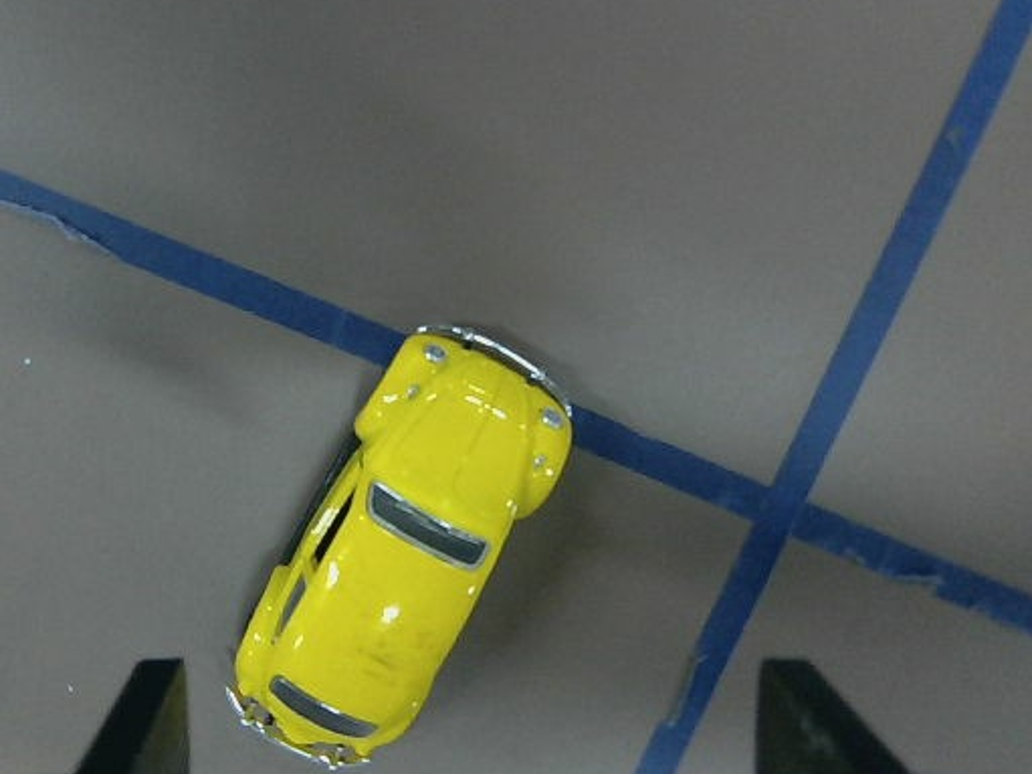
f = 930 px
### Quick one: is the yellow beetle car at (457,451) under 8 centimeters wide?
yes

